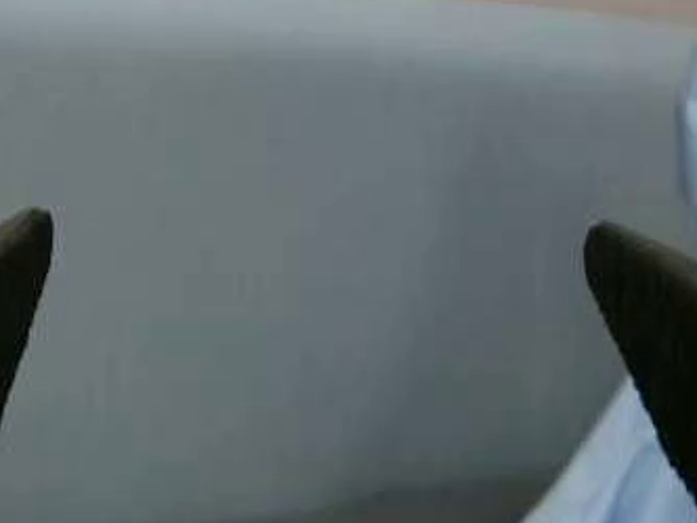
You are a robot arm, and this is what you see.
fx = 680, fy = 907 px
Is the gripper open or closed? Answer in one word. Open
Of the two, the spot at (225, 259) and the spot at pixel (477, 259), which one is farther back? the spot at pixel (477, 259)
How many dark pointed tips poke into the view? There are two dark pointed tips.
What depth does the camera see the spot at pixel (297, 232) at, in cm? 61.8 cm
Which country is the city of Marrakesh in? Morocco
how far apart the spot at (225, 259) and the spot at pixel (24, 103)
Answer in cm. 19.6 cm
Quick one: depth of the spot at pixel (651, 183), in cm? 75.7 cm
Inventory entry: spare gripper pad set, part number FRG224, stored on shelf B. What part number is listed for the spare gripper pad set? FRG224
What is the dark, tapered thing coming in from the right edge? A gripper finger
